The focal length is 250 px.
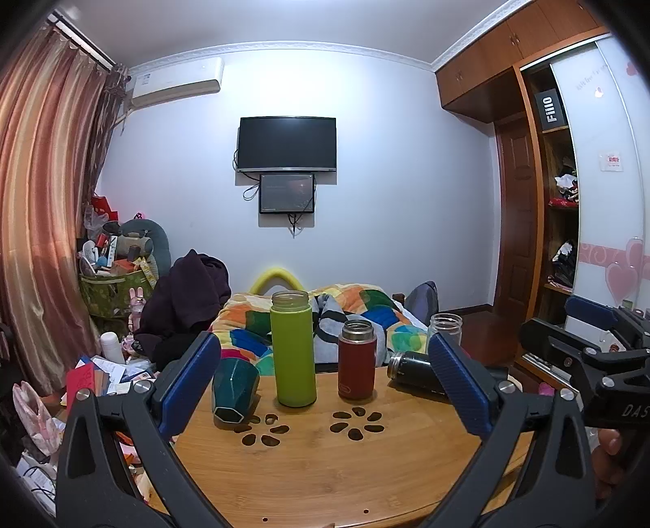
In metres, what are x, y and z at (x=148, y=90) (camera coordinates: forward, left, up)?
(1.330, 1.509, 1.464)

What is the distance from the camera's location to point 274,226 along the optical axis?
72.75 inches

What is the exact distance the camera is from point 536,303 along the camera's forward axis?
1145mm

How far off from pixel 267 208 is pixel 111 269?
1.239m

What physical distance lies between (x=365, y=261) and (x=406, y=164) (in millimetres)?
908

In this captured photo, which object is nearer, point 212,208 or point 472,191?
point 212,208

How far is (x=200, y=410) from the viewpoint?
12.06 inches

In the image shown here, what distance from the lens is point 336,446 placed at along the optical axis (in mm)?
258

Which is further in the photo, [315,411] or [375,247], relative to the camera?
[375,247]

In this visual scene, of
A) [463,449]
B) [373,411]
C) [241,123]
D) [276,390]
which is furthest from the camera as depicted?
[241,123]

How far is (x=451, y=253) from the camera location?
2137 millimetres

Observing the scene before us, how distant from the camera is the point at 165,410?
61 millimetres

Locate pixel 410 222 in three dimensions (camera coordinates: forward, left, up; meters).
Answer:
(2.018, -0.720, 0.337)

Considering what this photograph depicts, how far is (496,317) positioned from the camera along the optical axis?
215.2 centimetres

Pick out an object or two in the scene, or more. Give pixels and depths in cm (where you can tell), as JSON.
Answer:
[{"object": "red flask", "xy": [358, 362], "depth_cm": 35.8}, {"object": "clear glass jar", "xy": [446, 327]}, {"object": "wardrobe", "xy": [561, 183]}, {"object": "round wooden table", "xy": [325, 471], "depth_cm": 21.2}, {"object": "colourful quilt", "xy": [358, 309]}, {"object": "lime bottle", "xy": [293, 349], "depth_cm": 33.9}]

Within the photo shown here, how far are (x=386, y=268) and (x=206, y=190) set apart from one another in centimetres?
158.4

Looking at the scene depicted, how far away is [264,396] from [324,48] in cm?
251.1

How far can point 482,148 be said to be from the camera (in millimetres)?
2053
